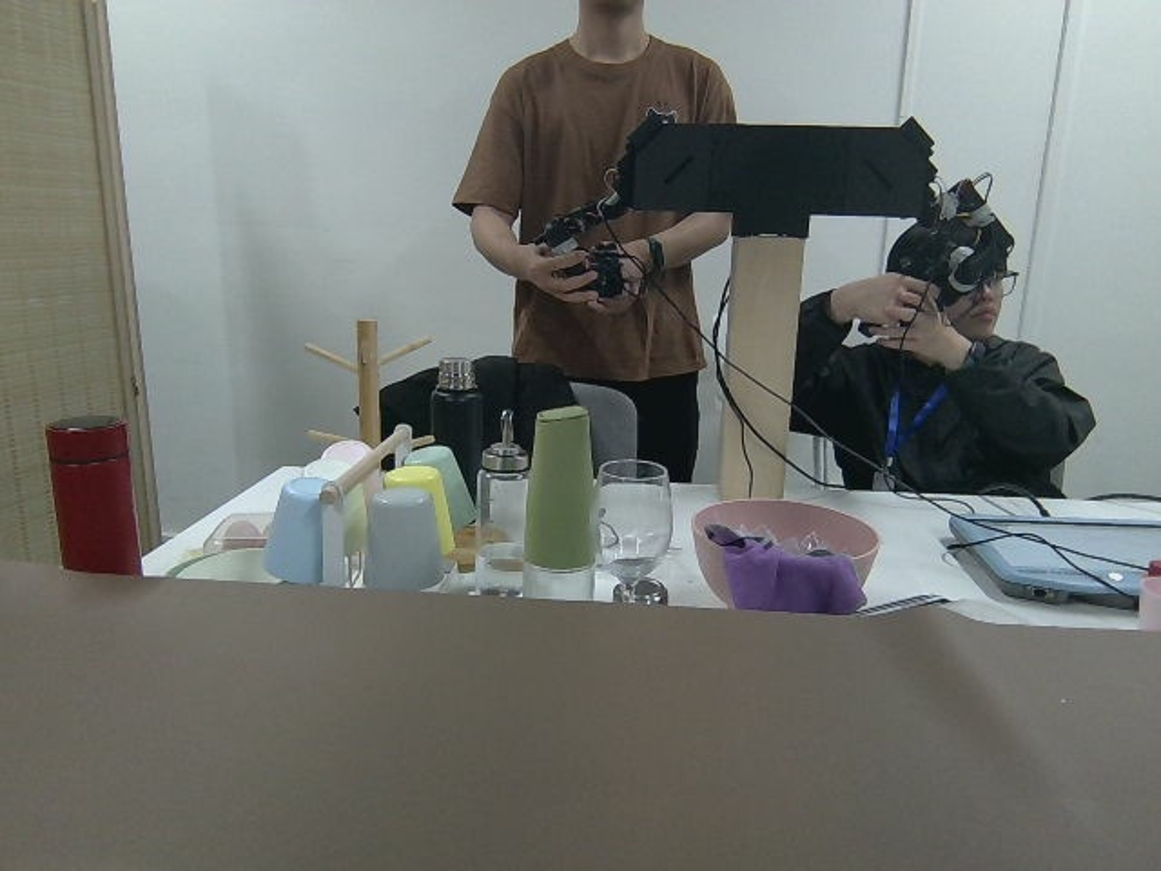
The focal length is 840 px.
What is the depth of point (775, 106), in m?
2.421
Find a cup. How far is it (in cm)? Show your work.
Position in the image: (405, 557)
Edges: (369, 538), (439, 538)
Apparent size = 439 - 369 = 70 px
Real size ≈ 6.3 cm
Distance from the camera = focal length · real size / apparent size = 840 · 6.3 / 70 = 75.6 cm
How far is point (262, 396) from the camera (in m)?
2.641
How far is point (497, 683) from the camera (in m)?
0.570
